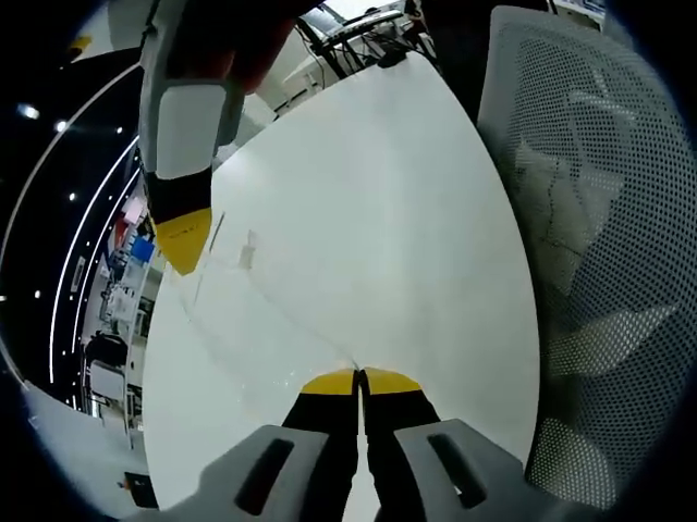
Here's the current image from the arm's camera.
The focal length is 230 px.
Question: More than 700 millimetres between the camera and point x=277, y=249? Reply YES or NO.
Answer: NO

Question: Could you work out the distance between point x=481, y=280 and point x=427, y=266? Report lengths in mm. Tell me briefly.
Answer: roughly 49 millimetres

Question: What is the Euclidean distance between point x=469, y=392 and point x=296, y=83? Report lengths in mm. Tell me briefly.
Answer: Looks like 5283 millimetres.

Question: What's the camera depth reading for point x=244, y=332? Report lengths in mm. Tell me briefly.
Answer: Roughly 287 millimetres.

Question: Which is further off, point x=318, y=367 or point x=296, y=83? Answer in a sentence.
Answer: I think point x=296, y=83.

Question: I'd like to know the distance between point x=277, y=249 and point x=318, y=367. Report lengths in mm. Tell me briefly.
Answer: Just about 183 millimetres.

